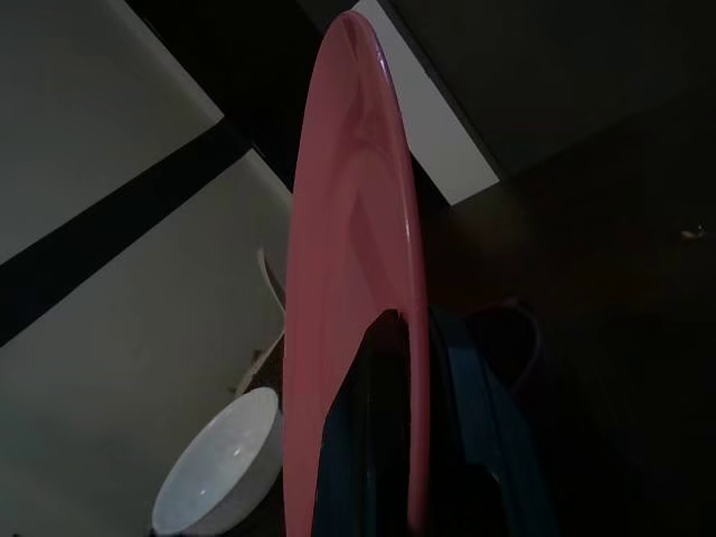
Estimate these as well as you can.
From where the picture was taken, the pink plate at [352, 281] is about 16 cm away.
Between point [344, 412] and point [290, 506], the one more in the foreground is point [344, 412].
Point [375, 274] and point [424, 398] differ in depth, and the closer of them is point [424, 398].
Of point [418, 412] and point [310, 192], the one in front from the camera's view is point [418, 412].
The estimated depth of point [393, 347] from the camera is 8 cm.
Measured in 3D, the distance from point [310, 192] to the pink plate at [352, 281] is 5 cm.
